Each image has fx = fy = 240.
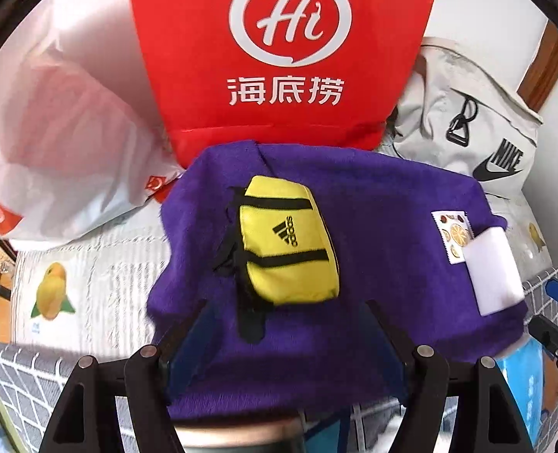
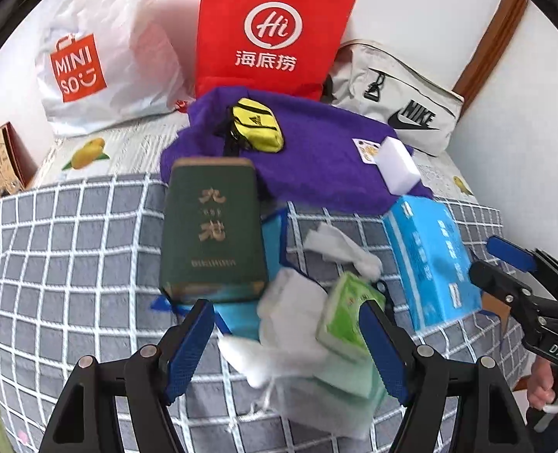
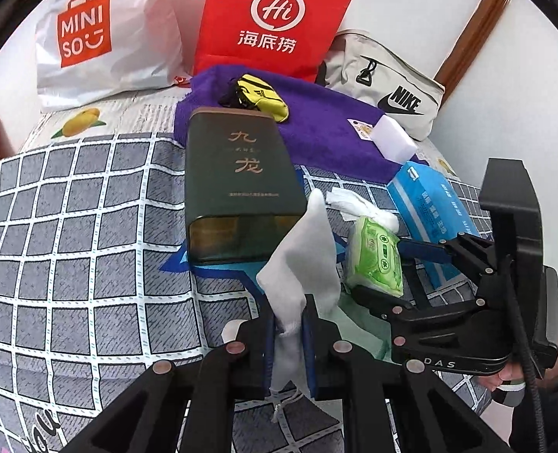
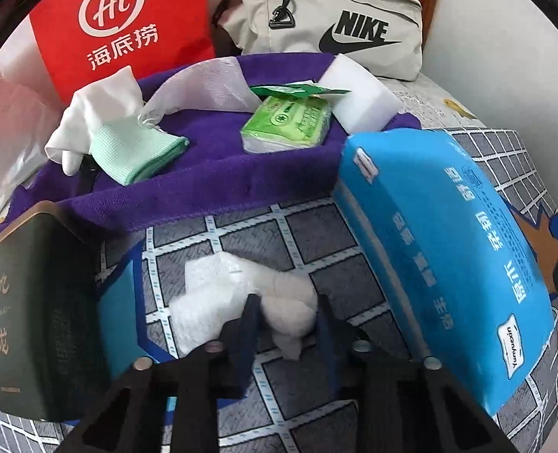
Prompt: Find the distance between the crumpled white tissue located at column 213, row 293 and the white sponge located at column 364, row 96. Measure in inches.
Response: 7.0 inches

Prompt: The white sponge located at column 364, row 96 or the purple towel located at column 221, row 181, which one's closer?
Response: the purple towel

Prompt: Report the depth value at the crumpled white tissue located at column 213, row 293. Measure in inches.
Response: 4.5 inches

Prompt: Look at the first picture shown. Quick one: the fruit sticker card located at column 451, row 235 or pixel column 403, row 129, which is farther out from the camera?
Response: pixel column 403, row 129

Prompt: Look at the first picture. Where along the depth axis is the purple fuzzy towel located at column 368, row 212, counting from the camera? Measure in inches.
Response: 8.8 inches

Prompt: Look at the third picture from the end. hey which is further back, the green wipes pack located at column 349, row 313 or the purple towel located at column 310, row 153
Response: the purple towel

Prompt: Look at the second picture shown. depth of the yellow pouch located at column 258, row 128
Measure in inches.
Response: 11.8 inches

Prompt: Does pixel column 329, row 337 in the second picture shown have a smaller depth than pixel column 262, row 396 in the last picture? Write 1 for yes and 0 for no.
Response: 0

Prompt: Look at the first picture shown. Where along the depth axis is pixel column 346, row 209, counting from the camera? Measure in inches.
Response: 8.7 inches

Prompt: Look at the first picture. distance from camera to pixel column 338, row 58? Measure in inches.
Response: 5.9 inches

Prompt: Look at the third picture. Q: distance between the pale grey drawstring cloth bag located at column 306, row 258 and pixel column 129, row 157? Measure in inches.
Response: 7.6 inches

